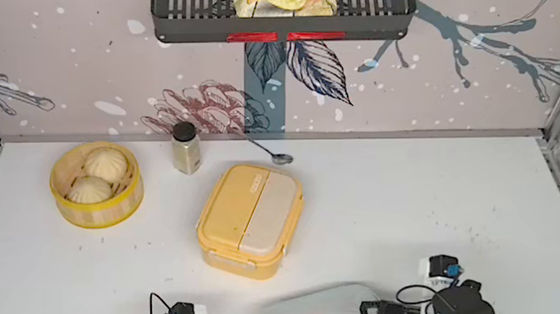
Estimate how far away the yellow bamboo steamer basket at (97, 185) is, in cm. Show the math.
Endpoints: (97, 141), (97, 229)
Actual size ≈ 17.2 cm
Size in pixels = 229 - 141 = 88 px
Focal length ≈ 590 px
Distance from the camera = focal length * actual size / size in pixels = 590 * 17.2 / 88 = 115.3 cm
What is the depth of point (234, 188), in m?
1.043
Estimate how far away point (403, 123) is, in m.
1.278
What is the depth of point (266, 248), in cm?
96.4
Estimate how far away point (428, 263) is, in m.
0.819
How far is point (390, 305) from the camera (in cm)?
80.1
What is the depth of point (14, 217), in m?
1.099
